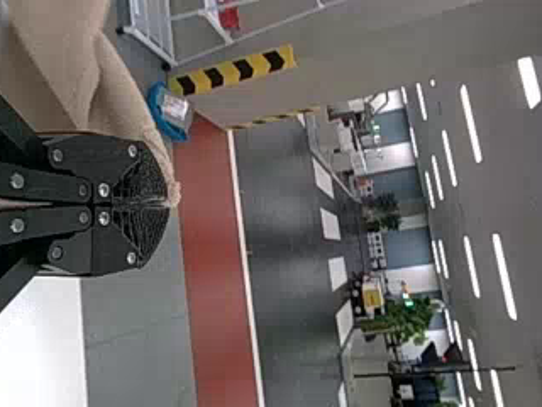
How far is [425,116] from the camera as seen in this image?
9.755 meters

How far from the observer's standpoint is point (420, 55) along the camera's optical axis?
2163 millimetres

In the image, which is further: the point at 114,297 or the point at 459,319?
the point at 459,319

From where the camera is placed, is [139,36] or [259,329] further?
[259,329]

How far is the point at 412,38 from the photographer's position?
1979 mm

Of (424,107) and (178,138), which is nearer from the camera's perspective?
(178,138)

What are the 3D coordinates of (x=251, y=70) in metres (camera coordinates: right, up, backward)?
(-0.111, 0.773, -2.141)

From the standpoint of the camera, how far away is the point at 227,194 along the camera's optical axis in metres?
2.995

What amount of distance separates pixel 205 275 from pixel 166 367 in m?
0.665

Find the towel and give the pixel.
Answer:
(117,94)

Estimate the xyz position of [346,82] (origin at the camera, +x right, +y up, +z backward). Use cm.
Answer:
(49.8, 79.8, -239.2)

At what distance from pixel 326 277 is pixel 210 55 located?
457.5 cm

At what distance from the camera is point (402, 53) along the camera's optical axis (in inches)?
83.04

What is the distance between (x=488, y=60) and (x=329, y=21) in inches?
45.11

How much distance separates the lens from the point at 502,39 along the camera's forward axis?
2074 mm

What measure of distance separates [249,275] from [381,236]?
11.544m

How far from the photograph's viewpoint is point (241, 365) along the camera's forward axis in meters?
2.671

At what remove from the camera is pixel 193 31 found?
2.232 m
